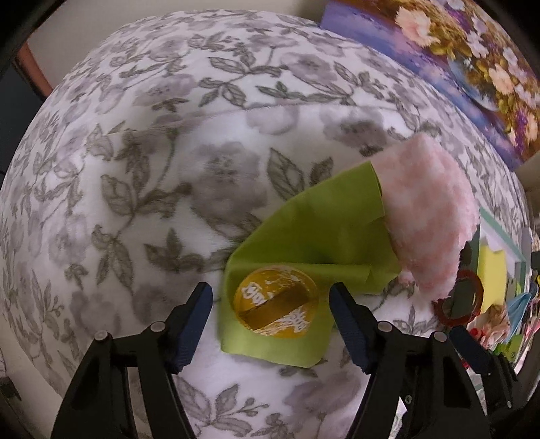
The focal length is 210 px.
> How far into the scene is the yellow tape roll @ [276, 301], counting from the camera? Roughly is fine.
The yellow tape roll @ [276, 301] sits about 114 mm away.
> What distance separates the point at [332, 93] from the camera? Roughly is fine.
About 179 mm.
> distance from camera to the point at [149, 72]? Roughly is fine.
169 mm or so.
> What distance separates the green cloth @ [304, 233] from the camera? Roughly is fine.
It's roughly 126 mm from the lens.
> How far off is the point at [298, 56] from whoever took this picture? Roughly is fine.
Roughly 189 mm from the viewpoint.
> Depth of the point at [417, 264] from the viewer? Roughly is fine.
About 103 mm.
